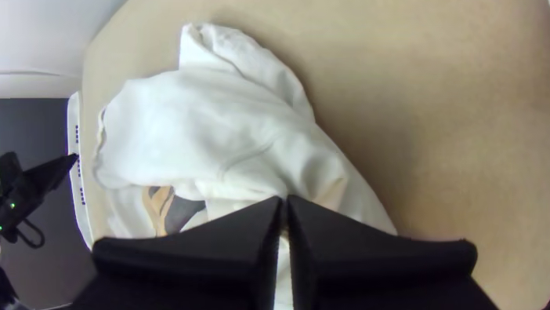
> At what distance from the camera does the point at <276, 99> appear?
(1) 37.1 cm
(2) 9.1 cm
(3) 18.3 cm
(3) 18.3 cm
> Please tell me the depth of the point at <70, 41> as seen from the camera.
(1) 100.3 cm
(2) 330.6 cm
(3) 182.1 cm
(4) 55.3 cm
(4) 55.3 cm
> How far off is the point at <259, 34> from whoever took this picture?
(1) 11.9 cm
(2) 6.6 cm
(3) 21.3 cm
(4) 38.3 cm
(3) 21.3 cm
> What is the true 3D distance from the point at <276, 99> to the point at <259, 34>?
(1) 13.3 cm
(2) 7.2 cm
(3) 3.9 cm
(2) 7.2 cm
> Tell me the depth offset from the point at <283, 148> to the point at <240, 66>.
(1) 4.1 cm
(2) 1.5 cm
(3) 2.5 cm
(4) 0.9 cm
(1) 4.1 cm
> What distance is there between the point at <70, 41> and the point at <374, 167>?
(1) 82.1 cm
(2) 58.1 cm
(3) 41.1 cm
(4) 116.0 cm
(1) 82.1 cm
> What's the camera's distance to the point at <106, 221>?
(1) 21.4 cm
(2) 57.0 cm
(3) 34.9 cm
(2) 57.0 cm
